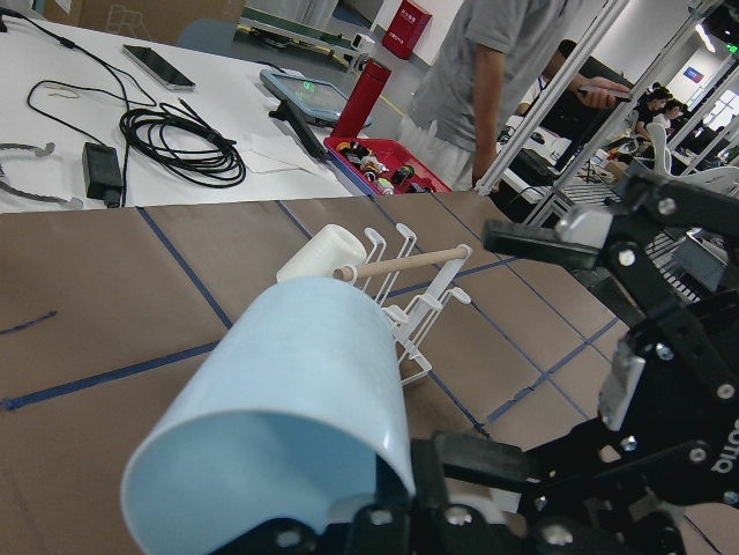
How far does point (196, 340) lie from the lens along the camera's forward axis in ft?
1.915

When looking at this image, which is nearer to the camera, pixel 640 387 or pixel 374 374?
pixel 374 374

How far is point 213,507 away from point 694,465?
16.5cm

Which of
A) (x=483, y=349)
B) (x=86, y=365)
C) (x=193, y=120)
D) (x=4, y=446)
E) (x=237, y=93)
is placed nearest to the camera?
(x=4, y=446)

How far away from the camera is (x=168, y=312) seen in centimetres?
59.2

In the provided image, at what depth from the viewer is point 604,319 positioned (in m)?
1.201

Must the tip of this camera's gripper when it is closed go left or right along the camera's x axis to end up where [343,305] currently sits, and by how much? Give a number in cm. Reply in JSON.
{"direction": "left", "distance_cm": 2.2}

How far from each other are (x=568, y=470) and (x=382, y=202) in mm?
896

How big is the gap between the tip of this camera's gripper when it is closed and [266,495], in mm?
45

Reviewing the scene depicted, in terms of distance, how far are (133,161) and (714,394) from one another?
91.0 centimetres

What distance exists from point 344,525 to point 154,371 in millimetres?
462

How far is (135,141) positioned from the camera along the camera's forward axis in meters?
0.926

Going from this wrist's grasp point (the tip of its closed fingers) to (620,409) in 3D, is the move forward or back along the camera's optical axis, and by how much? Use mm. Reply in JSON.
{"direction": "forward", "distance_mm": 33}

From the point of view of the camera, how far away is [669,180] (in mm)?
167

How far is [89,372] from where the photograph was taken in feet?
1.617

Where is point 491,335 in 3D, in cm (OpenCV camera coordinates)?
(20.0, 9.5, 90.2)

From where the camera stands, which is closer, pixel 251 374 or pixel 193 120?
pixel 251 374

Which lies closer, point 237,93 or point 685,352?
point 685,352

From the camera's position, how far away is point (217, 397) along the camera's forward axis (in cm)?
11.7

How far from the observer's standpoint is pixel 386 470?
0.138 m

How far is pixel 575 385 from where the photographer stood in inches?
36.16

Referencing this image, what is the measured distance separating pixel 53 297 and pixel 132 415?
0.153 metres

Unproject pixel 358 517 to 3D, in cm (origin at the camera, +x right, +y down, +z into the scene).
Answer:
(-0.3, 5.1, 11.4)

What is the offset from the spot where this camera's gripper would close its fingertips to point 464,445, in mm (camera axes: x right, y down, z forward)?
(26, 12, 63)

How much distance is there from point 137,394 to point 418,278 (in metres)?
0.530

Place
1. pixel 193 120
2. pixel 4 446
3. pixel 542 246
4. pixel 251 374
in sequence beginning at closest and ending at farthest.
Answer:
pixel 251 374 → pixel 542 246 → pixel 4 446 → pixel 193 120

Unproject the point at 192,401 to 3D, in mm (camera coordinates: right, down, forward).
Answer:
(-40, 27, 120)
